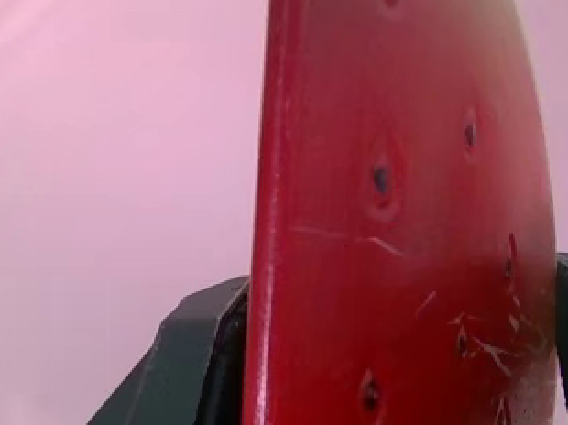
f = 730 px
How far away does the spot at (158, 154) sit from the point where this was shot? 14.6 cm
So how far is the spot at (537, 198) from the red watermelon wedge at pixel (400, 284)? 3.7 cm
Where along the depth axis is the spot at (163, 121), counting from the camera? 14.8 cm
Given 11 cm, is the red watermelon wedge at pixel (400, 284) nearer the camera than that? Yes
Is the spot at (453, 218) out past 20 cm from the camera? No
